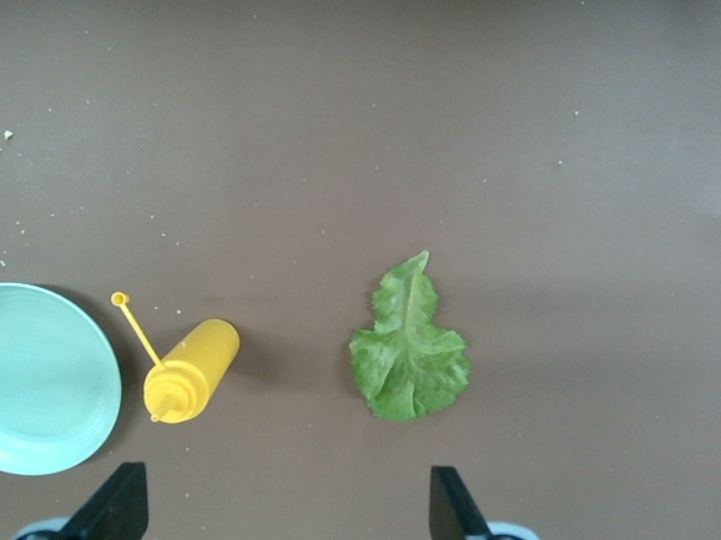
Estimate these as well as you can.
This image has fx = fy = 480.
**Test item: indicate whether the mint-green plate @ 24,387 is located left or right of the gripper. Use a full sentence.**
Aligning the TCP with the mint-green plate @ 24,387 requires a shift to the left.

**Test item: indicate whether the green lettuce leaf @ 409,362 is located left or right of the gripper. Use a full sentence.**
Aligning the TCP with the green lettuce leaf @ 409,362 requires a shift to the right.

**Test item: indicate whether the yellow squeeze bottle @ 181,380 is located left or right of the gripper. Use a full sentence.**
Aligning the TCP with the yellow squeeze bottle @ 181,380 requires a shift to the left.

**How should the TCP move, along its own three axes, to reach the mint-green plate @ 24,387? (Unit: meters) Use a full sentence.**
The TCP reaches the mint-green plate @ 24,387 after a tool-frame translation of 0.295 m left, 0.066 m down and 0.324 m forward.

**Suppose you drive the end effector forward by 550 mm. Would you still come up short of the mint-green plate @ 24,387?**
No.

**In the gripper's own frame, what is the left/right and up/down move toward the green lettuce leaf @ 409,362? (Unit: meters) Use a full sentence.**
The sideways and vertical offset from the gripper's axis to the green lettuce leaf @ 409,362 is 0.097 m right and 0.037 m down.

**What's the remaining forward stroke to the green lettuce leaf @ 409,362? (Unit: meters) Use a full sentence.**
The approach depth from the fingertips to the green lettuce leaf @ 409,362 is about 0.311 m.

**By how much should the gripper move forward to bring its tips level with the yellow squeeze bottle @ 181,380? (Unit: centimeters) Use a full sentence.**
Only counting the approach direction, the yellow squeeze bottle @ 181,380 is forward of the fingertip plane by 17.5 cm.

